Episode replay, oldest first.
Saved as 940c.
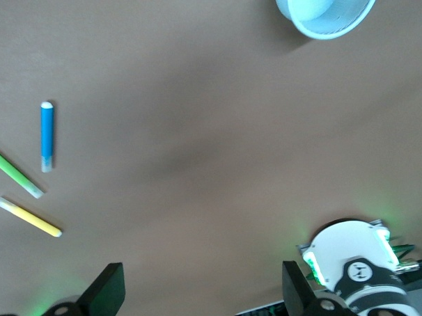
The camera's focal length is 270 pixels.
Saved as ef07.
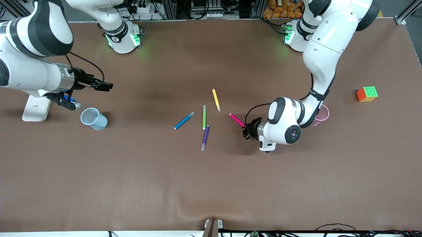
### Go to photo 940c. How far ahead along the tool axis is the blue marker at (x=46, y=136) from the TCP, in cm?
28 cm

